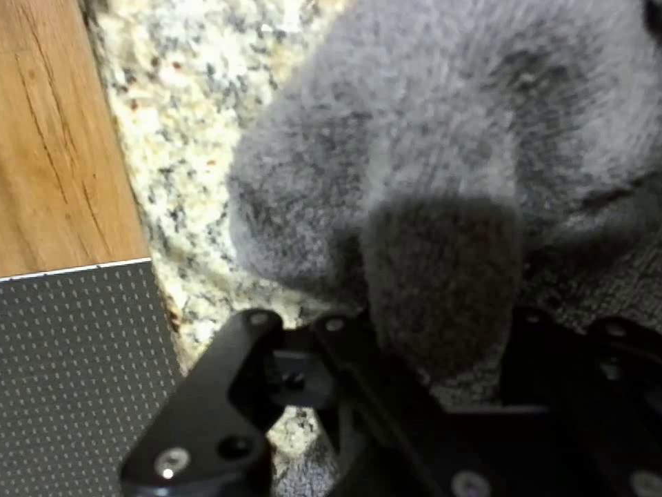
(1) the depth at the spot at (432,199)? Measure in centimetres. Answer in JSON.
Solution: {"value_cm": 11.6}
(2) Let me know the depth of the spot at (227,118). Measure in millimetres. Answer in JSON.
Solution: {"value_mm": 161}
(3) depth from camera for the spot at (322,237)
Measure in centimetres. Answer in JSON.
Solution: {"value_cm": 13.9}
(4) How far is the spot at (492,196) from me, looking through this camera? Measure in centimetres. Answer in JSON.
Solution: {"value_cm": 11.6}
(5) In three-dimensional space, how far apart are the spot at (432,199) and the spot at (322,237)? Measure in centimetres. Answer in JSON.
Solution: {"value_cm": 3.6}
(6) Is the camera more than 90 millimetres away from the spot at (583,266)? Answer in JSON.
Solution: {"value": true}
